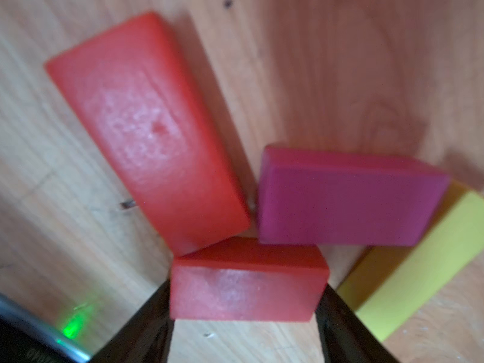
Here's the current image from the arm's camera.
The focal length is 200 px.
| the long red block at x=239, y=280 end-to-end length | 59 mm. |
